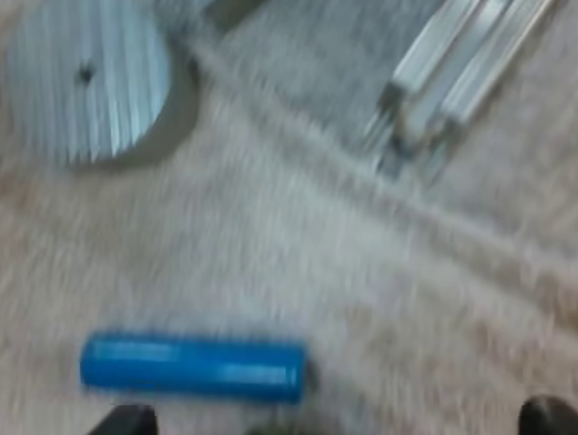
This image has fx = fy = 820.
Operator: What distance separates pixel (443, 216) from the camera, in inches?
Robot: Approximately 9.5in.
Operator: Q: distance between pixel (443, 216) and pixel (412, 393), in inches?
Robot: Looks like 2.1in.
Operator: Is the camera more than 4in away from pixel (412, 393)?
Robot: yes
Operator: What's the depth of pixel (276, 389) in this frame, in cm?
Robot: About 23.2cm.
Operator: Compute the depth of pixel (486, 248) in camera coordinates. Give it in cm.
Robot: I'd estimate 23.9cm.
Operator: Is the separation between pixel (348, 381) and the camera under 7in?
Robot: no
